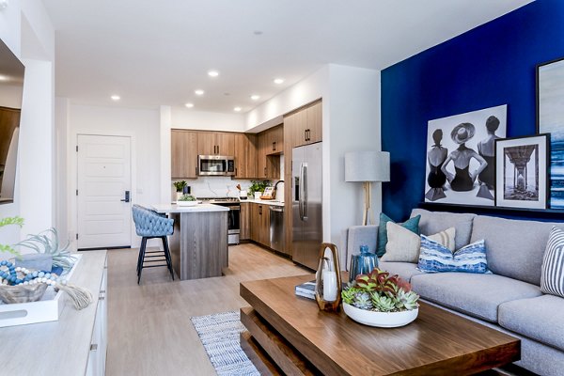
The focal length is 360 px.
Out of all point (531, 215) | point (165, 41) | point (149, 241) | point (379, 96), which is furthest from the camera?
point (149, 241)

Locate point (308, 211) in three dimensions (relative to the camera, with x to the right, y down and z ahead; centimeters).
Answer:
(36, 31, 488)

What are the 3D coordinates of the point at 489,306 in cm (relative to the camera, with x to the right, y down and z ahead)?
(130, 75, 226)

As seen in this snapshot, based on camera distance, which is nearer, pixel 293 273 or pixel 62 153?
pixel 293 273

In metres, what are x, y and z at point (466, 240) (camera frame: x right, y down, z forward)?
(1.64, 0.46, 3.18)

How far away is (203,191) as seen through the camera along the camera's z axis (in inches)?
289

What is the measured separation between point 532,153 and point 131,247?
635 cm

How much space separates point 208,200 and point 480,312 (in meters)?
5.57

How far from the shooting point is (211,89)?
5512 millimetres

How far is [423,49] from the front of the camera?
400cm

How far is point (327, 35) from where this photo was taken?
141 inches

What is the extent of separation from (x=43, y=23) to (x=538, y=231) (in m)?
4.23

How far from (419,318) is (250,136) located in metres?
6.10

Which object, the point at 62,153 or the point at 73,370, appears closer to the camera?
the point at 73,370

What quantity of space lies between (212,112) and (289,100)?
7.62ft

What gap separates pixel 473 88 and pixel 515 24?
0.61 metres

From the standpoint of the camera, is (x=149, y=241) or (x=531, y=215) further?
(x=149, y=241)

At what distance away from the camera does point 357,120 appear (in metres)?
4.57

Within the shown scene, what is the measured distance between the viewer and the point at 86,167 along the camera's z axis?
6.50m

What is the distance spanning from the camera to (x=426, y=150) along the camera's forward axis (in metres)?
4.05

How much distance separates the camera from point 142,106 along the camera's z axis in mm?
6676

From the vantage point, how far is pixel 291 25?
3.35 meters

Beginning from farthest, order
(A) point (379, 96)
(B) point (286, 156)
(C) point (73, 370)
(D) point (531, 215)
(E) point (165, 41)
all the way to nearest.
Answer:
(B) point (286, 156)
(A) point (379, 96)
(E) point (165, 41)
(D) point (531, 215)
(C) point (73, 370)
